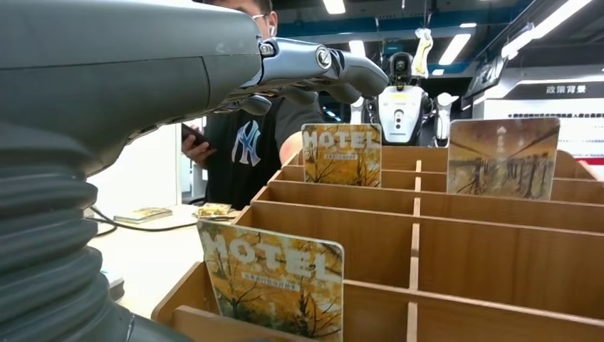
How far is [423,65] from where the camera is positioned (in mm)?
1904

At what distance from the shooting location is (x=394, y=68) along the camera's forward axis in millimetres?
2058
